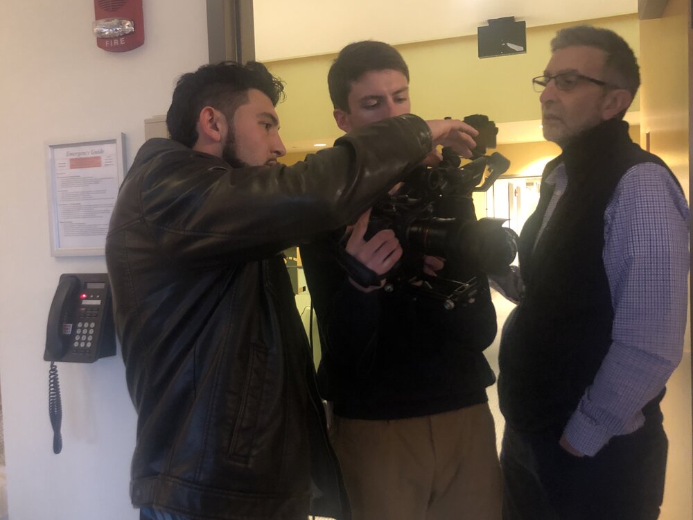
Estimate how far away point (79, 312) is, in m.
1.26
